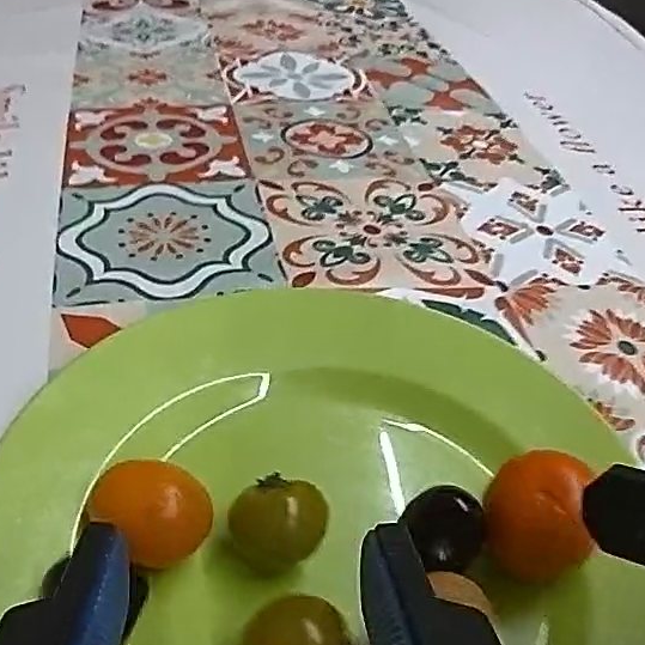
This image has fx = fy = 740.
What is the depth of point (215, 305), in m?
0.270
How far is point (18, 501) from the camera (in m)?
0.206
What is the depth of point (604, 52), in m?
0.617
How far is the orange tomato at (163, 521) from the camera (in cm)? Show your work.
Physical span ≈ 3.3 cm
Endpoints: (112, 465), (193, 553)
Span in the image = √((193 − 112)² + (553 − 465)²) = 120 px
Distance = focal length × physical span ÷ span in the image = 740 × 3.3 ÷ 120 = 20.4 cm
